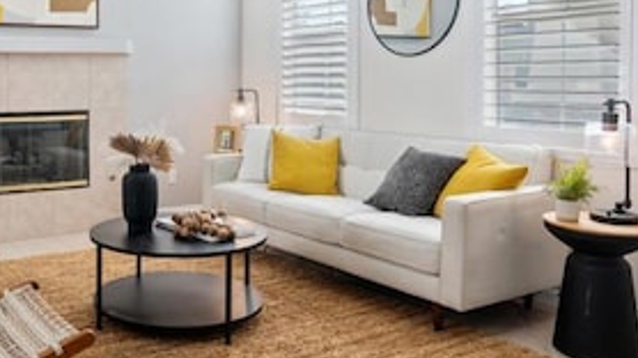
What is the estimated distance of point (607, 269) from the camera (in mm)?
3401

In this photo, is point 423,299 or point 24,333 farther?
point 423,299

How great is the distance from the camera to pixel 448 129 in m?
4.58

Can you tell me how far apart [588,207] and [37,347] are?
2904 millimetres

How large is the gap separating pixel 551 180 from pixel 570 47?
708 mm

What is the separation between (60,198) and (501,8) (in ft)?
11.0

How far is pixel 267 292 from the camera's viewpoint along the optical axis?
13.2ft

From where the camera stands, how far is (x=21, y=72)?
475cm

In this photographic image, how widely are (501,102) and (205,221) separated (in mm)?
1948

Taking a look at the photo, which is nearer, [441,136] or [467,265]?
[467,265]

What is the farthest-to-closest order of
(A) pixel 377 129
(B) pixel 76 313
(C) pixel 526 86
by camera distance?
(A) pixel 377 129
(C) pixel 526 86
(B) pixel 76 313

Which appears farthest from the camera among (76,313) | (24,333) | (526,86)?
(526,86)

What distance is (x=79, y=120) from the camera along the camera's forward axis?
515 cm

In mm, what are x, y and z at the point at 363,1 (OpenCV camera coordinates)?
(303, -1279, 4972)

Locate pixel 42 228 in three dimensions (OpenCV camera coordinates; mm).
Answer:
(-2111, 399, 5010)

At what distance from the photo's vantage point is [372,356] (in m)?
3.26

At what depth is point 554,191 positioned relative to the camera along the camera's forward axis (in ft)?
11.5

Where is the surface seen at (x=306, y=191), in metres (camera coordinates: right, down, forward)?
(-0.11, 0.07, 4.63)

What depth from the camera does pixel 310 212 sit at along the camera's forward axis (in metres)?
4.17

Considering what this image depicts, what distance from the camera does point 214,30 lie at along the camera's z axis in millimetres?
5957

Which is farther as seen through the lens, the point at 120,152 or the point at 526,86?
the point at 526,86

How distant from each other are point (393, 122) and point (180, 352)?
241 cm

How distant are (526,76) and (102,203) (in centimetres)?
319
